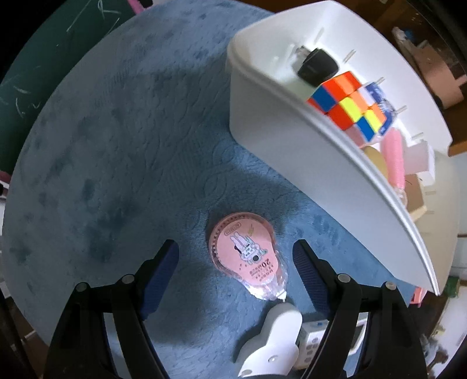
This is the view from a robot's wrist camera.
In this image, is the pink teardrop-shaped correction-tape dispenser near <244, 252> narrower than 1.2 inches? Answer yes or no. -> No.
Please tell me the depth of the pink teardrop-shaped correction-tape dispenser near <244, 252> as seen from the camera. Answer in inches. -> 4.4 inches.
